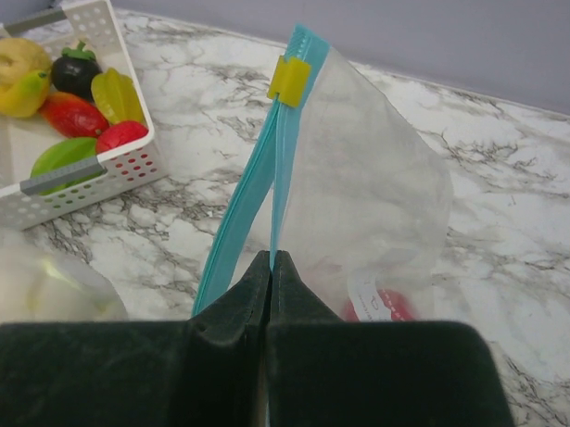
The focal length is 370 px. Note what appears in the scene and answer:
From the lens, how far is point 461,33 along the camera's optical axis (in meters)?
0.46

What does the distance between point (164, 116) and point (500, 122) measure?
1.521ft

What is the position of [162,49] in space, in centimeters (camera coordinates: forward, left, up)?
(58.3, 19.7, 26.4)

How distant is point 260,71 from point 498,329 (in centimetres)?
45.8

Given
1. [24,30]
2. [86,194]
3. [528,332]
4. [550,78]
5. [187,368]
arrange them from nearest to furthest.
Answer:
1. [187,368]
2. [528,332]
3. [86,194]
4. [550,78]
5. [24,30]

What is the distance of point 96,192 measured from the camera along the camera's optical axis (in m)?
0.43

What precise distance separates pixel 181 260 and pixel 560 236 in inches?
17.00

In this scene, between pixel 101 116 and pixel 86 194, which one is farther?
pixel 101 116

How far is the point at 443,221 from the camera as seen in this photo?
1.377 ft

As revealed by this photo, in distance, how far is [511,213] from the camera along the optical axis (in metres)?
0.42

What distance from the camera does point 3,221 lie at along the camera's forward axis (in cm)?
40.8

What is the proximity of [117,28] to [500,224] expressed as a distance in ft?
1.78

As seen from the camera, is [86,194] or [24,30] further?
[24,30]

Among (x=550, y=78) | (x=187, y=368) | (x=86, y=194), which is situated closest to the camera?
(x=187, y=368)

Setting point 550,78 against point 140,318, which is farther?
point 550,78

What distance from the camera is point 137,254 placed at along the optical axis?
418 mm

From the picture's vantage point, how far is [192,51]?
0.58 m

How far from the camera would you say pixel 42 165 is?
41.7 cm

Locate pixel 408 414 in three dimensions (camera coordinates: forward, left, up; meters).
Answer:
(0.030, -0.010, -0.017)

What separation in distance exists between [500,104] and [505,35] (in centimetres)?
9.3

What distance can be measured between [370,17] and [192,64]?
0.895 feet

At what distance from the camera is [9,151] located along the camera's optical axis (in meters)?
0.48

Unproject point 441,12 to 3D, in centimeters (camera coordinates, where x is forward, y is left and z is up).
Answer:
(44.8, -19.7, 25.2)
